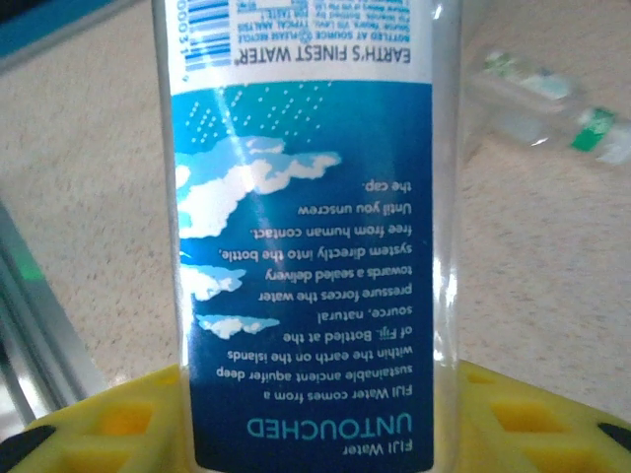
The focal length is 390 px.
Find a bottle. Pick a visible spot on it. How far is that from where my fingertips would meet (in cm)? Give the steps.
Where the fingertips would meet: pixel (322, 383), depth ≈ 9.3 cm
Bottle: pixel (535, 105), depth ≈ 34.3 cm
Forward = object depth - fingertip depth = 34.3 - 9.3 = 25.0 cm
Right of the fingertips ≈ 19.5 cm
Down from the fingertips ≈ -15.5 cm
Distance = sqrt(forward^2 + right^2 + down^2) = sqrt(25.0^2 + 19.5^2 + (-15.5)^2) = 35.3 cm
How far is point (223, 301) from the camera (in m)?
0.06
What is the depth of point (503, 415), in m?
0.07
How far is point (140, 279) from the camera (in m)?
0.34
